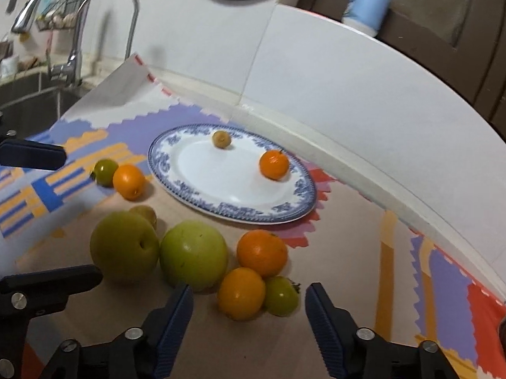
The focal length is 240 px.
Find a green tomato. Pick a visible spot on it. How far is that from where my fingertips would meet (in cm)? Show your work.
Where the fingertips would meet: at (251, 288), depth ≈ 12.9 cm
Green tomato: at (281, 291), depth ≈ 16.2 cm
Forward = object depth − fingertip depth = 16.2 − 12.9 = 3.3 cm
Right of the fingertips ≈ 2.1 cm
Down from the fingertips ≈ 1.2 cm
Distance = √(forward² + right² + down²) = √(3.3² + 2.1² + 1.2²) = 4.1 cm
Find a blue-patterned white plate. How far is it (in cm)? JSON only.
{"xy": [223, 183], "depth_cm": 26.9}
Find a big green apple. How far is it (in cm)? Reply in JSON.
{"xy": [124, 246], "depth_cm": 12.7}
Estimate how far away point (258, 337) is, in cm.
15.6
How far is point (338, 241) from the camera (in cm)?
26.4
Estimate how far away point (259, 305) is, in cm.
15.3
